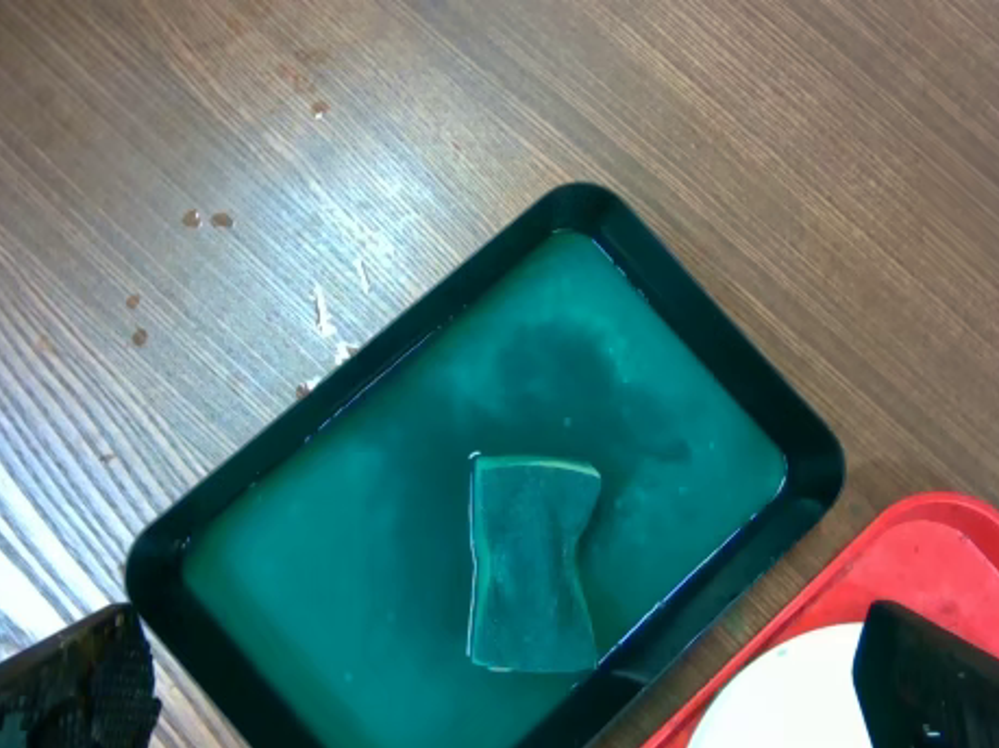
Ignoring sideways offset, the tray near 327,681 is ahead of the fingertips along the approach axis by 0.158 m.
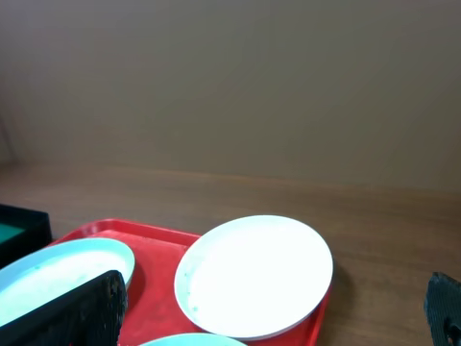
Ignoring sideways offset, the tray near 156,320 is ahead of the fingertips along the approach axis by 0.166 m.
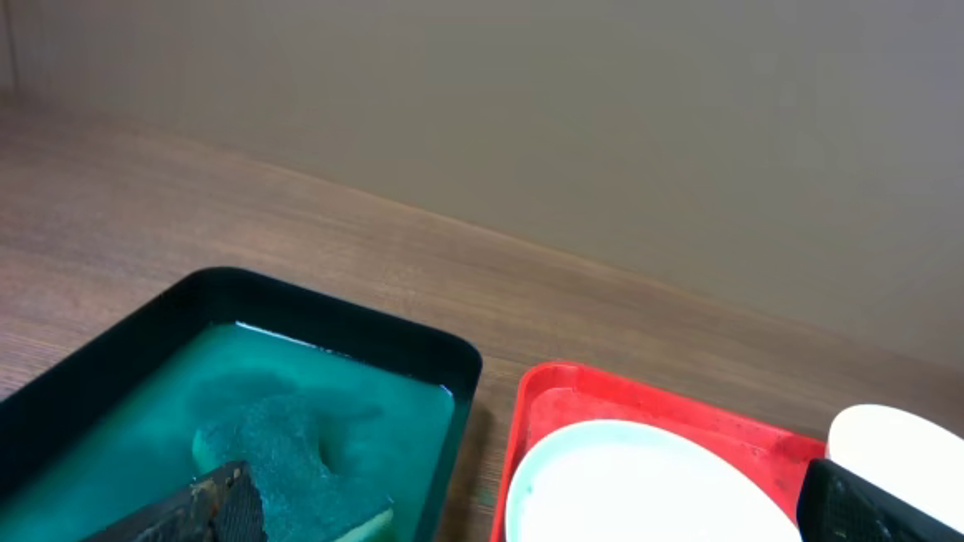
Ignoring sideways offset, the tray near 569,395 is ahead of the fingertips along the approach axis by 0.259 m.
